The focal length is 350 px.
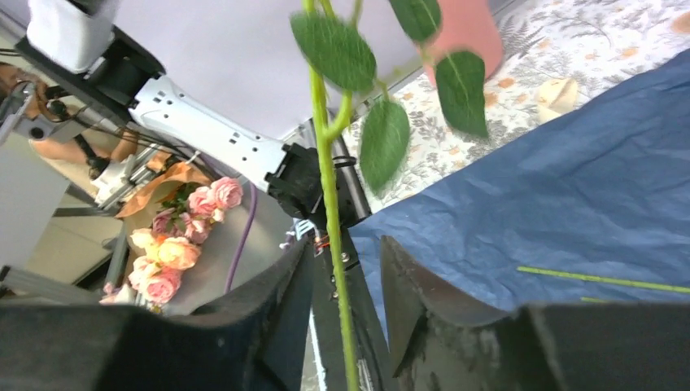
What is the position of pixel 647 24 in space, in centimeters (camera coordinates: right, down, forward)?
(38.5, -22.6, 44.9)

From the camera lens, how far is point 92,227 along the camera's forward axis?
99.83 inches

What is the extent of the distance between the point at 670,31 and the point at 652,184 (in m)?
0.23

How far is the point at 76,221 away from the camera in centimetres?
247.0

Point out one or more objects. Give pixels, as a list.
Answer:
- stalk [326, 171]

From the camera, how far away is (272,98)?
74.2 centimetres

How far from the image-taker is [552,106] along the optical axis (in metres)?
0.45

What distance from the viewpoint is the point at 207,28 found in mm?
621

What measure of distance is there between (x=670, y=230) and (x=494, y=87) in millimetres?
305

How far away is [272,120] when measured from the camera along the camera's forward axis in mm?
778

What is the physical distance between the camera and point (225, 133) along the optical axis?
0.45m

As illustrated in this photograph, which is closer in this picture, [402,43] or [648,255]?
[648,255]

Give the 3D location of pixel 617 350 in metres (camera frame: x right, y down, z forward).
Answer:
(0.024, 0.013, 0.031)

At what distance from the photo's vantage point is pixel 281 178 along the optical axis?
1.512ft

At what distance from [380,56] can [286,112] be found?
23.1 centimetres

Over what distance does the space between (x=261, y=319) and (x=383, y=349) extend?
38.1cm

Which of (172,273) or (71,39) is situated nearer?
(71,39)

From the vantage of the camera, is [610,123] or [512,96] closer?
[610,123]
